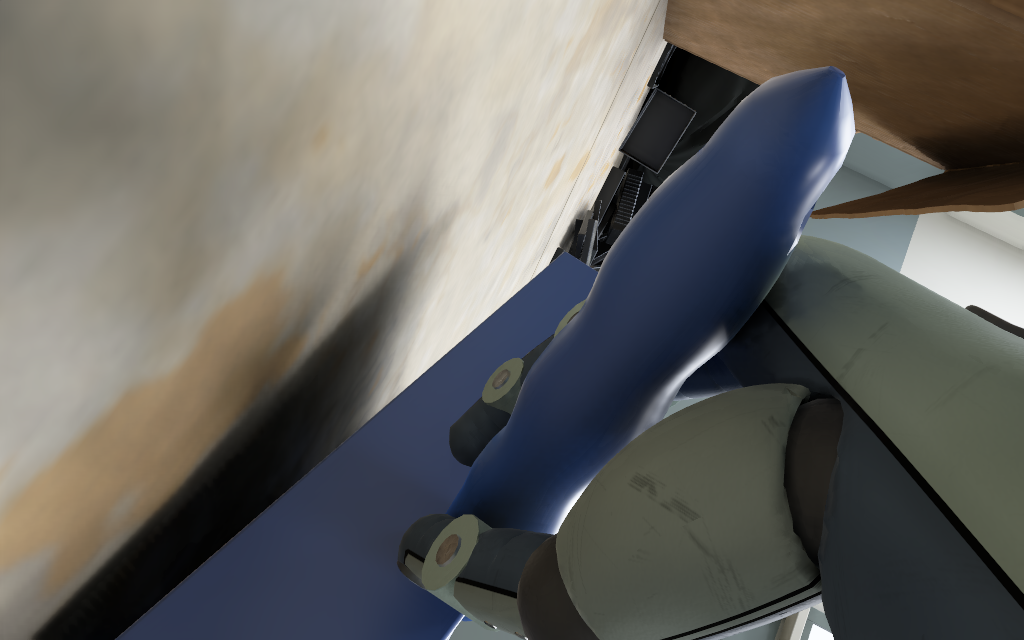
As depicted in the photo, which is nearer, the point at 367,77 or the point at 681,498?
the point at 681,498

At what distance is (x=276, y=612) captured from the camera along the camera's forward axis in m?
0.145

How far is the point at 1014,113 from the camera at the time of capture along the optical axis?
524 mm

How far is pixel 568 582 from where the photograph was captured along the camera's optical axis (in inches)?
3.59

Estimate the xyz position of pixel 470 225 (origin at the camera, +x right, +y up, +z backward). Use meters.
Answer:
(-0.018, 0.041, -0.322)

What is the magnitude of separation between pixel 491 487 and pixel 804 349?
0.062m

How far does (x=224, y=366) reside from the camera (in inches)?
6.06

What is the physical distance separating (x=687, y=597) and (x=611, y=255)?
0.043 meters

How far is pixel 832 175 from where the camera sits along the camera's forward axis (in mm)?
81

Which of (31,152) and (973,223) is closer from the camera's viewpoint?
(31,152)

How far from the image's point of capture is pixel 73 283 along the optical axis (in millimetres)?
97

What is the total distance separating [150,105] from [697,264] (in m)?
0.072

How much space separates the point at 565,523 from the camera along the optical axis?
0.096 m

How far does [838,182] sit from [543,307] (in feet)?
9.310

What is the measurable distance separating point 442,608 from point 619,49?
44.3 centimetres

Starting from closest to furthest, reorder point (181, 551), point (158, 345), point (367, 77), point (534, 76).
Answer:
point (158, 345)
point (367, 77)
point (181, 551)
point (534, 76)

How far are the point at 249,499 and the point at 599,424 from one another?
0.143 metres

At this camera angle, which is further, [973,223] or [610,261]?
[973,223]

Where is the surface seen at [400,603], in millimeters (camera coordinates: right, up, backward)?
(-23, -59, -154)

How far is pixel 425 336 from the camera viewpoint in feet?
1.141

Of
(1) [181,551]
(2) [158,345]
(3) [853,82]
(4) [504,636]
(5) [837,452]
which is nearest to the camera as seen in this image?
(5) [837,452]

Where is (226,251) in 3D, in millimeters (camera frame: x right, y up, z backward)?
(-51, 12, -132)

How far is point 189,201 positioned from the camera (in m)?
0.113
